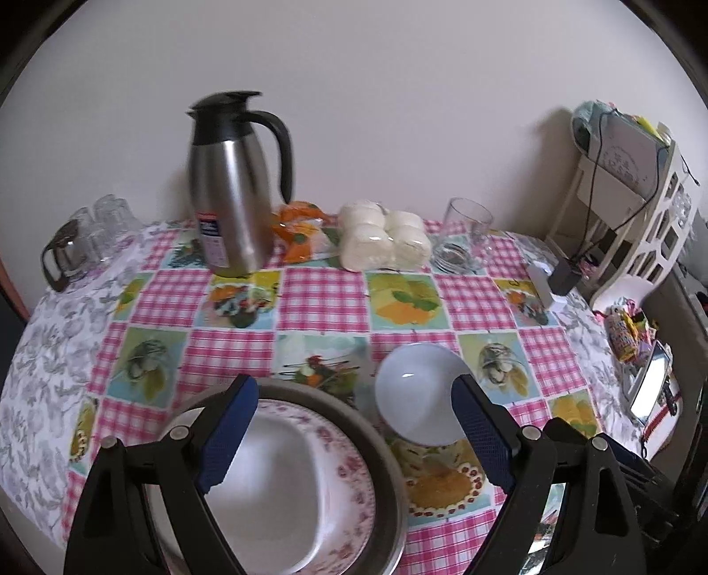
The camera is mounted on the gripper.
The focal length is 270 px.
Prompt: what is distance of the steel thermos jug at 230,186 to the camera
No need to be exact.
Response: 31cm

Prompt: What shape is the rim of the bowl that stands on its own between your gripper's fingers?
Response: Round

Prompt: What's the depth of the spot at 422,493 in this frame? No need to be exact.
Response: 23cm

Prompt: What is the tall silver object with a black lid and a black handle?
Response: A thermos jug

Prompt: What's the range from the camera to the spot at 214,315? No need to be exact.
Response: 35cm

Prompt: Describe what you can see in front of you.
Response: A table against a plain pale wall is covered with a pink checked cloth printed with fruit pictures. Along the back are a tall metal jug, an orange packet, some white cups and clear glassware, while nearer to me are white bowls and a stack of dishes in a metal basin. On the right there is a white openwork rack or chair, with cables and various small items.

